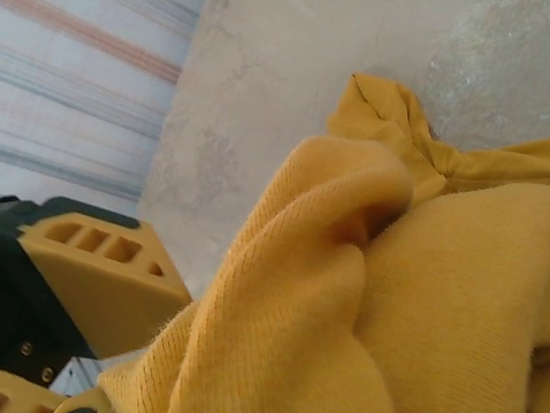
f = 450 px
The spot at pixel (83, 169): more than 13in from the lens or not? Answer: yep
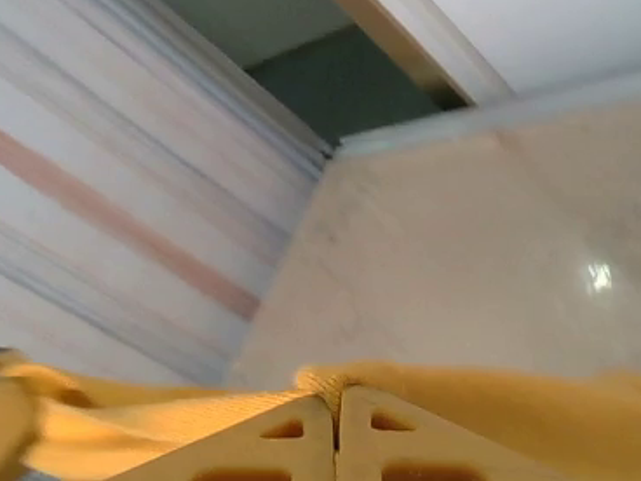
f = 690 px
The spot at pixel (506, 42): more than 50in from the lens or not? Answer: nope
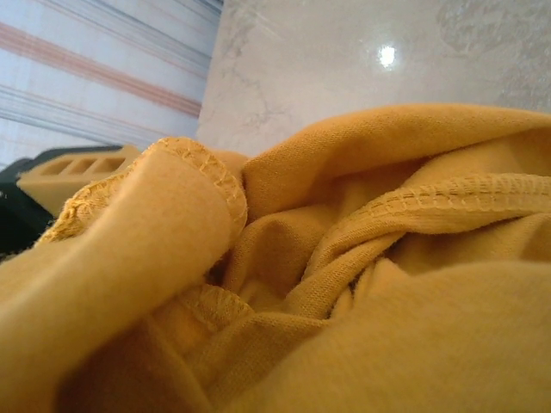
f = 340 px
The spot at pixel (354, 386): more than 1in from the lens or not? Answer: yep
